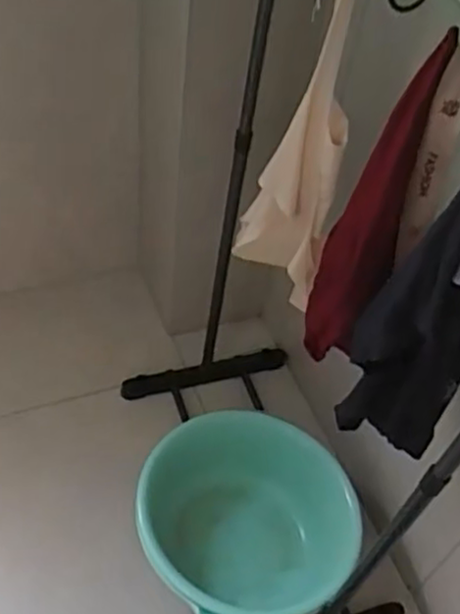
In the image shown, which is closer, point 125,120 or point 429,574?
point 429,574

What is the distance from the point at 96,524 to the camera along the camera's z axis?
4.575ft

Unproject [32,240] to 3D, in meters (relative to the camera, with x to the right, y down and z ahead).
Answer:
(-0.432, -0.143, 1.593)

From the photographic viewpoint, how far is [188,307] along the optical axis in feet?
5.394

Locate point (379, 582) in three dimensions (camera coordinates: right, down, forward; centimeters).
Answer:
(27.4, 50.6, 130.2)

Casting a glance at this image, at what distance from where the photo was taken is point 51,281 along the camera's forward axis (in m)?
1.615

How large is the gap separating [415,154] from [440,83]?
74 millimetres

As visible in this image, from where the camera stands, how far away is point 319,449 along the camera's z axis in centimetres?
127.3

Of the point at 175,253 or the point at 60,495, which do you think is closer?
the point at 60,495

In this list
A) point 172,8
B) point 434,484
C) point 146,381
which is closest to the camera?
point 434,484

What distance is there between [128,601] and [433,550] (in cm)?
56.1

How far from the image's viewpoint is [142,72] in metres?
1.330

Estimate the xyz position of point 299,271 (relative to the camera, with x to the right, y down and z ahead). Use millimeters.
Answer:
(108, -54, 1129)

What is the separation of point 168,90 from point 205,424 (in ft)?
2.019

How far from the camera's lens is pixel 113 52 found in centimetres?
129.2

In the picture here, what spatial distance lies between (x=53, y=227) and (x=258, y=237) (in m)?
0.662

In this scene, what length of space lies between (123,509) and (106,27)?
34.93 inches

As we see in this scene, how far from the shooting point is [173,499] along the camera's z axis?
1301 millimetres

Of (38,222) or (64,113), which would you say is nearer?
(64,113)

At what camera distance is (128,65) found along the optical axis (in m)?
1.323

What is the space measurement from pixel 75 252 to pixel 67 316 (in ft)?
0.467

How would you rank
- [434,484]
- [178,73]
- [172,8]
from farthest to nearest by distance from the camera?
1. [178,73]
2. [172,8]
3. [434,484]

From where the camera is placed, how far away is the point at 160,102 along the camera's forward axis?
54.15 inches
